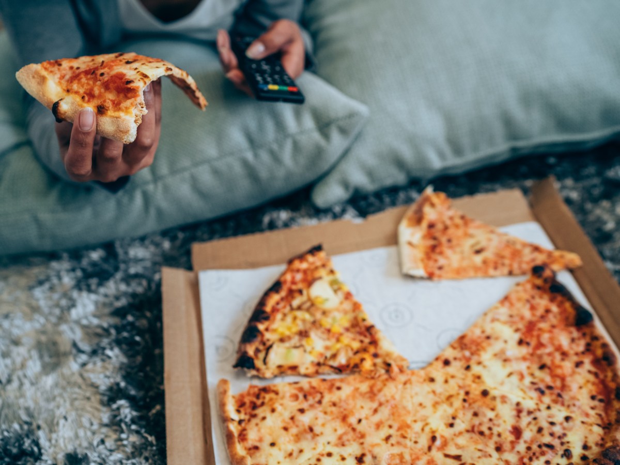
Q: between the large pizza slice located at (103, 88) and the black remote control located at (265, 74) which is further from camera
A: the black remote control
B: the large pizza slice
A: A
Q: Need depth of the spot at (210, 327) from the camera.
A: 124.4 cm
B: 80.2 cm
A: B
Q: Depth-wise, the spot at (108, 93) or the spot at (592, 49): which comes first?
A: the spot at (108, 93)
B: the spot at (592, 49)
A: A
Q: What's the z-distance of the spot at (38, 201) from the camera?
A: 86.9 cm
B: 60.6 cm
A: A
Q: I want to know how far the black remote control located at (265, 74) is from the large pizza slice located at (103, 88).
A: 23.1 cm
B: 11.2 cm
A: A
